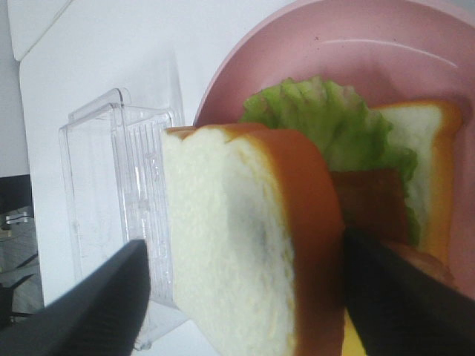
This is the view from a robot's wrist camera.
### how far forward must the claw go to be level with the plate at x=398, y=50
6.2 centimeters.

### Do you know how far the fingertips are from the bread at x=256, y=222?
1.7 centimeters.

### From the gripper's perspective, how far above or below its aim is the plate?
Up: 6.1 centimeters.

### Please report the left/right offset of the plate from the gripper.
Right: 6.9 centimeters.

